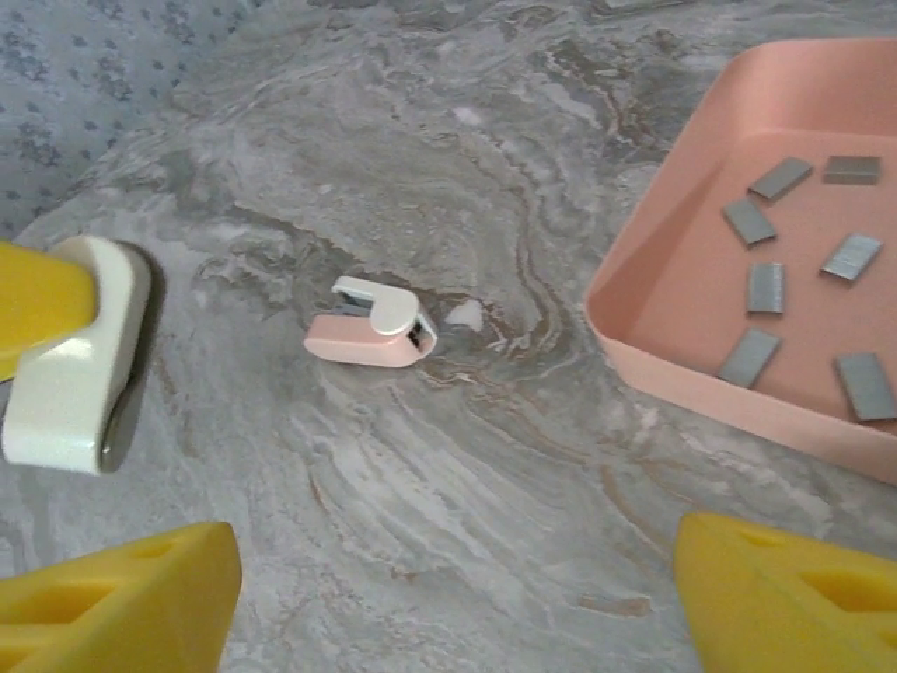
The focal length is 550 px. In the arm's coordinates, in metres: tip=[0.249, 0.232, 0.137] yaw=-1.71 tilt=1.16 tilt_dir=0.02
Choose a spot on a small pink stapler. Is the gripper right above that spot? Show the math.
Small pink stapler: pixel (381, 328)
Where the gripper would land: (582, 656)
Error right in the image ≈ -0.067 m
Error up in the image ≈ 0.137 m
Image right, in the arm's axes = (cos(yaw), sin(yaw)) = (cos(-1.71), sin(-1.71)) = (-0.139, -0.990)
Image up, in the arm's axes = (-sin(yaw), cos(yaw)) = (0.990, -0.139)
Move = error right × image right + error up × image up = -0.067 × (-0.139, -0.990) + 0.137 × (0.990, -0.139) = (0.145, 0.047) m
Goal = tip + move = (0.249, 0.232) + (0.145, 0.047) = (0.394, 0.279) m
Length of the move = √(0.145² + 0.047²) = 0.152 m
Lined up (within 0.02 m)? 0.152 ≥ 0.02, so no
